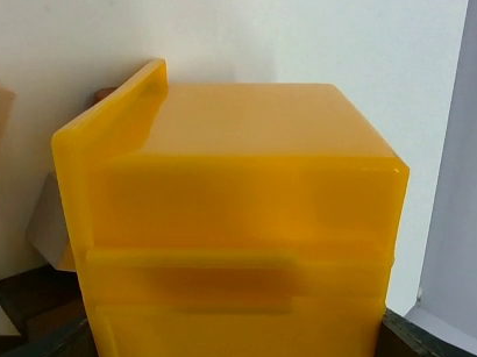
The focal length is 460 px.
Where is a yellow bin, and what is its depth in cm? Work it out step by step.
Position in the image: (232, 227)
Edge pixels: (83, 294), (386, 294)
Size in pixels = 386 - 83 = 303 px
Physical size ≈ 7.4 cm
Distance = focal length × physical size / size in pixels = 460 × 7.4 / 303 = 11.2 cm
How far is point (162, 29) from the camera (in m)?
0.187
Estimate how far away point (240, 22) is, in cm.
21.3
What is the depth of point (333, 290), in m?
0.111
